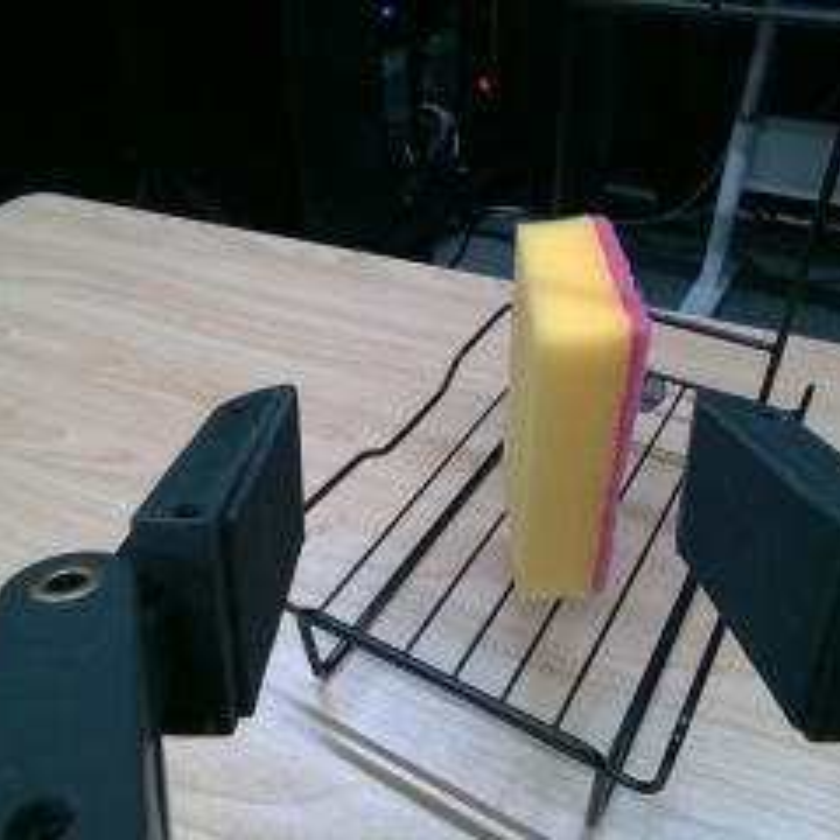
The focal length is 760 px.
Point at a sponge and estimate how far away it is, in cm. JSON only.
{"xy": [582, 327], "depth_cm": 19.8}
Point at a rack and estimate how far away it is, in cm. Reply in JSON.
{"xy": [418, 603], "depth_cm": 30.6}
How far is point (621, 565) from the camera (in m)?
0.314
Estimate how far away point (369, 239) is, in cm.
172.6
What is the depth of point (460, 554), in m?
0.324
